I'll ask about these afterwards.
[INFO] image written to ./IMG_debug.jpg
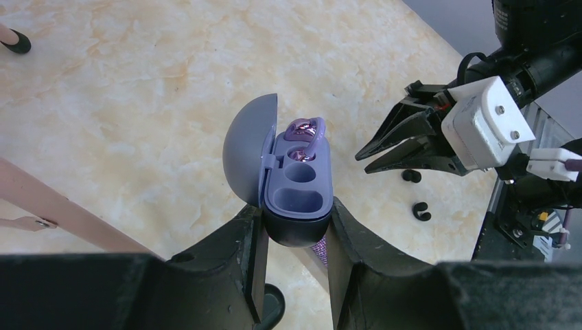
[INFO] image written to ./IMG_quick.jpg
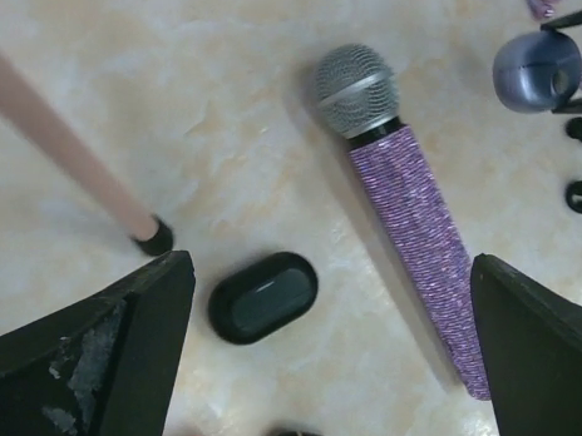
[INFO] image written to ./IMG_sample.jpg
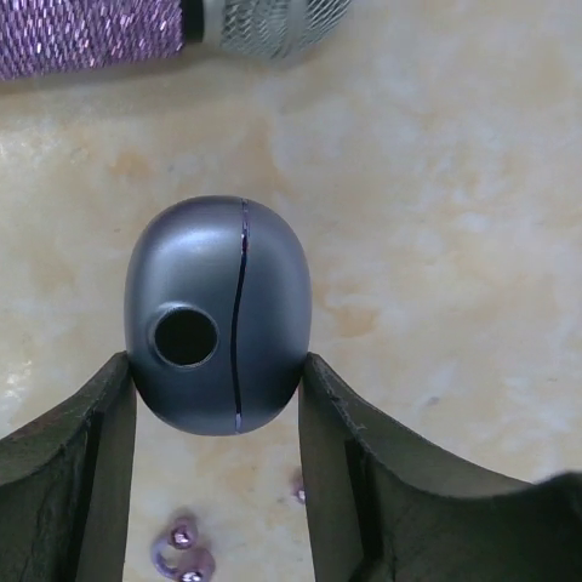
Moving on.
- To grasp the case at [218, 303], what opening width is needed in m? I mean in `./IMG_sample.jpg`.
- The real width of the case at [218, 303] is roughly 0.046 m.
